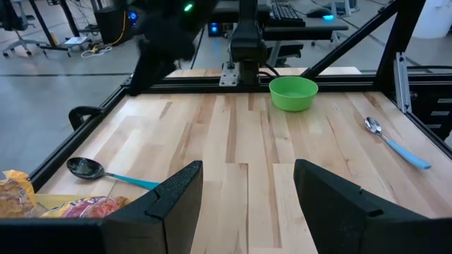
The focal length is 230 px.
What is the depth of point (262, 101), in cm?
60.6
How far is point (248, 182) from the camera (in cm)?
38.8
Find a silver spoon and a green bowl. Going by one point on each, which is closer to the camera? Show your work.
Silver spoon: pixel (419, 163), depth ≈ 38.3 cm
Green bowl: pixel (294, 90), depth ≈ 61.3 cm
Depths: 38.3 < 61.3
Closer to the camera: silver spoon
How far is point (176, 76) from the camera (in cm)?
74.8
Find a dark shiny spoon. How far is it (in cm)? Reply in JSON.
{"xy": [87, 169], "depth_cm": 40.3}
